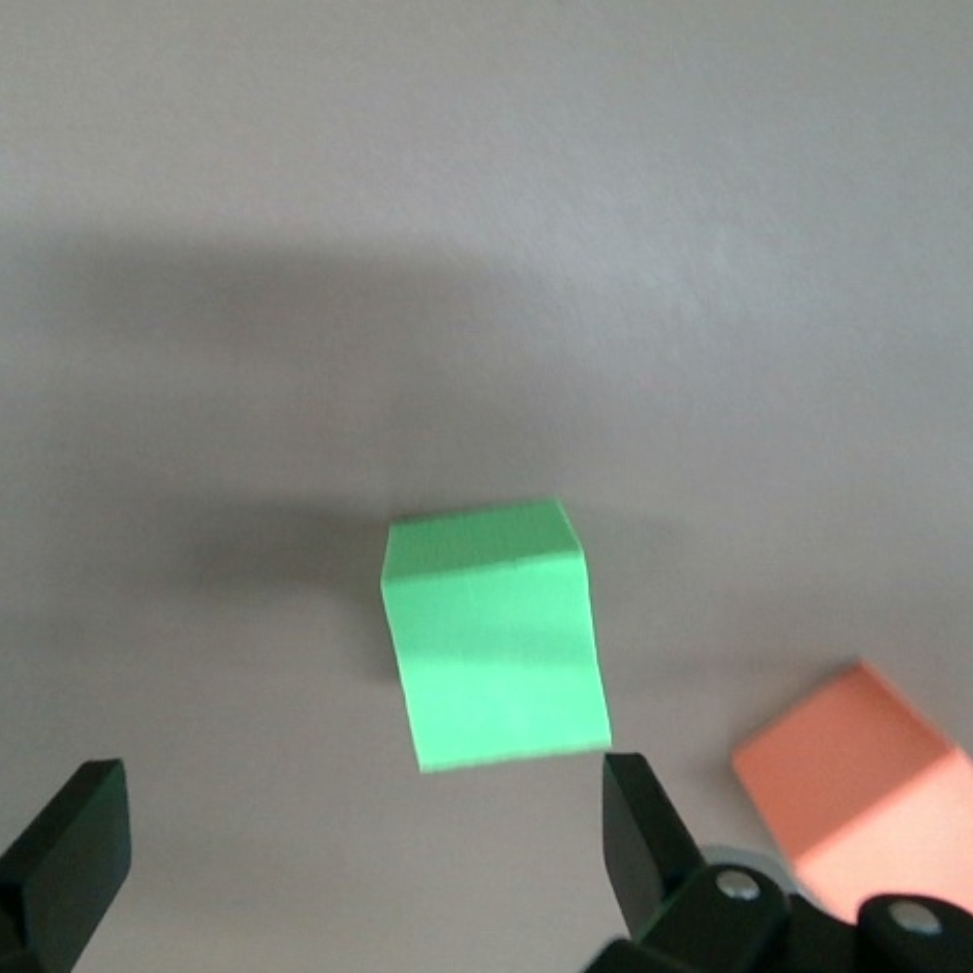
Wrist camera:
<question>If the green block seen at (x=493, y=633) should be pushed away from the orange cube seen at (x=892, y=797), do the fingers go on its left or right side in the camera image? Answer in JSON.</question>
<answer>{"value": "right"}</answer>
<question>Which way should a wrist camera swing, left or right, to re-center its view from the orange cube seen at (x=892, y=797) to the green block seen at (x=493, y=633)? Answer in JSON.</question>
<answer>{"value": "left"}</answer>
